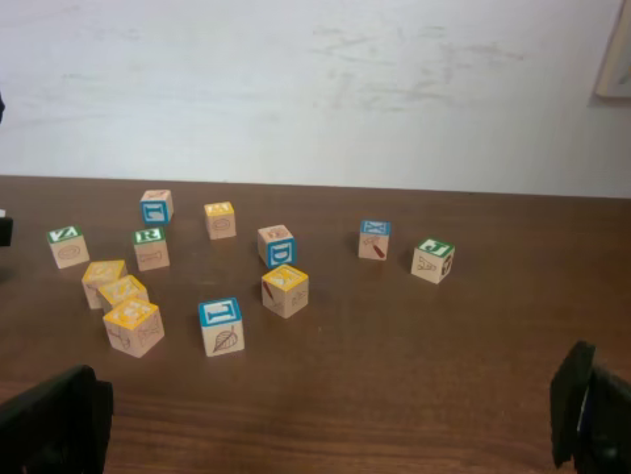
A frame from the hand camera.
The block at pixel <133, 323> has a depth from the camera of 32cm.
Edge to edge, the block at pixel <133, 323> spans 4cm.
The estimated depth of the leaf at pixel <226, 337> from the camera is 33cm.
